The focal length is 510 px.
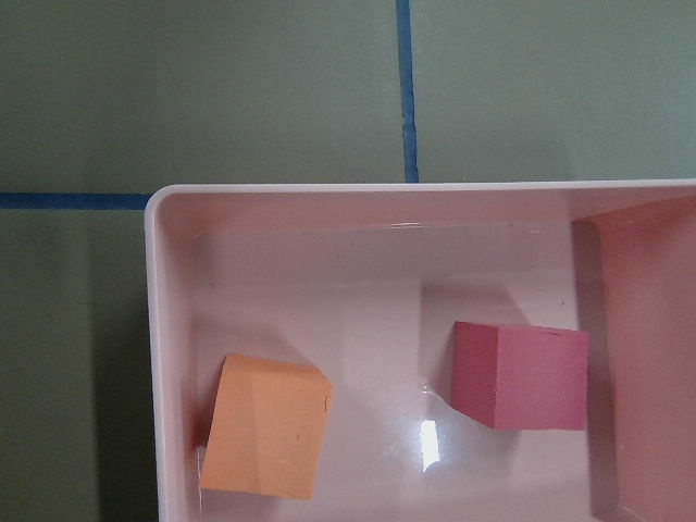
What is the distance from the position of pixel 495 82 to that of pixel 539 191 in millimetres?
143

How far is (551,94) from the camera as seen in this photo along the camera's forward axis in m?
0.39

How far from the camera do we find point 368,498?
342mm

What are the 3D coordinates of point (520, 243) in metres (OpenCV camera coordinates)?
(0.128, -0.016, 0.377)

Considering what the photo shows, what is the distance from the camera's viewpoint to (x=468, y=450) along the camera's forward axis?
35.9 cm

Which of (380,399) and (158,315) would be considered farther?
(380,399)

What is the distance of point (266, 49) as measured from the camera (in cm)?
34.5

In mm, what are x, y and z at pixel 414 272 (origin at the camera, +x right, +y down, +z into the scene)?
(47, 6, 357)

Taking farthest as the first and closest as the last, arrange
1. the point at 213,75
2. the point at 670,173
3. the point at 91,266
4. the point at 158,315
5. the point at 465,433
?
the point at 670,173
the point at 465,433
the point at 213,75
the point at 91,266
the point at 158,315

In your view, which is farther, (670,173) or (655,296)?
(670,173)

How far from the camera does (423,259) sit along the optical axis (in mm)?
359

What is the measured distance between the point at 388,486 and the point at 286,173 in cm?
22.5

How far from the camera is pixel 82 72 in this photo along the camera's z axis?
0.32 m

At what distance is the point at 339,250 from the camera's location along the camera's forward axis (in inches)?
13.64

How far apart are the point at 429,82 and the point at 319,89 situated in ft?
0.27

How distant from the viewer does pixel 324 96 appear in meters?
0.35

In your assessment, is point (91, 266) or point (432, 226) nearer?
point (91, 266)

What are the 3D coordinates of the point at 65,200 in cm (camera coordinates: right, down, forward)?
(-17.5, -3.9, 31.2)

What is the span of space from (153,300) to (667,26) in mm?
458

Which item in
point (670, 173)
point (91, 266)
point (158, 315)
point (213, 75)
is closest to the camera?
point (158, 315)

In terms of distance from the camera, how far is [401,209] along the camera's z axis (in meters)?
0.30

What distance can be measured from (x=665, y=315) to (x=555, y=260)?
0.264 ft

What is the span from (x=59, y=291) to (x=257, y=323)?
0.397 feet
